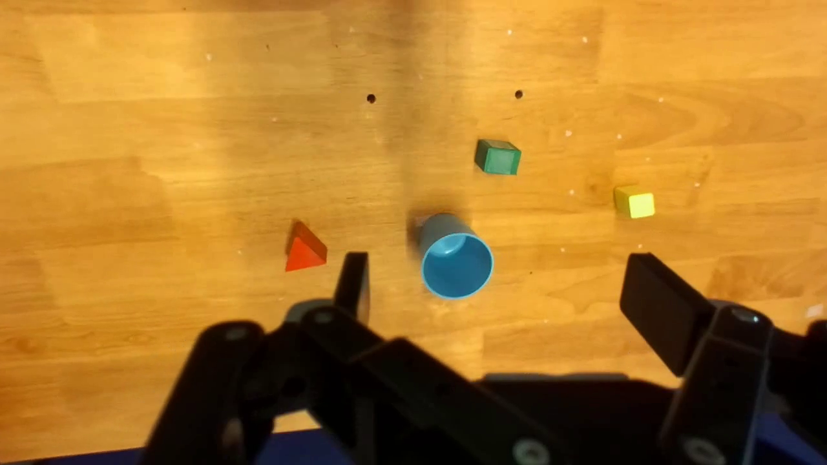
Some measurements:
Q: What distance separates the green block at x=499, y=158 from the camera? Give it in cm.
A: 52.6 centimeters
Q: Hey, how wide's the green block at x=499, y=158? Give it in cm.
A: 3.8 centimeters
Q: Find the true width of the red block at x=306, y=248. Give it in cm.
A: 4.9 centimeters
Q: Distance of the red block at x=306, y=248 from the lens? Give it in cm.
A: 53.8 centimeters
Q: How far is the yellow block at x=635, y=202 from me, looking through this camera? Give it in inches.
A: 22.9 inches
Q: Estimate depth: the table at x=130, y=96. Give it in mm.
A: 493 millimeters
